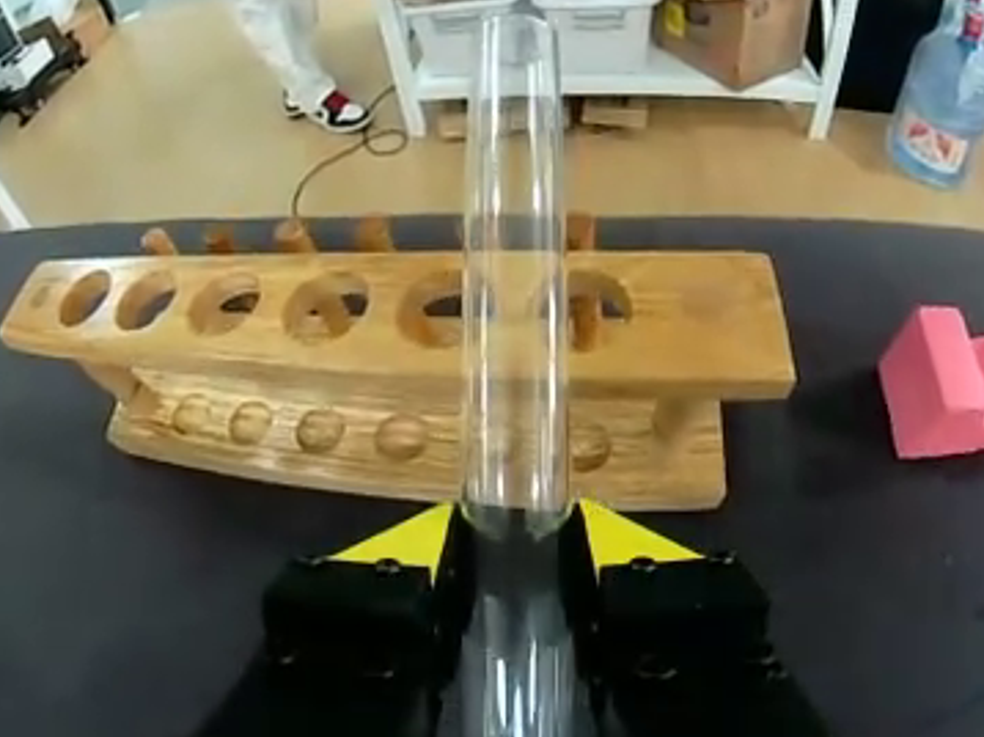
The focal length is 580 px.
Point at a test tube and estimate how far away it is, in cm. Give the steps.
Pixel: (518, 290)
Opposite edges: (465, 466), (567, 466)
Apparent size = 567 - 465 = 102 px
Real size ≈ 2.1 cm
Depth = focal length · real size / apparent size = 580 · 2.1 / 102 = 11.9 cm
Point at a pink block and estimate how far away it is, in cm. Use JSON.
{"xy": [963, 397], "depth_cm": 14.9}
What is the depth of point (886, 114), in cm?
150.5
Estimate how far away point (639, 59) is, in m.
1.357
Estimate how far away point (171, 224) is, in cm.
27.8
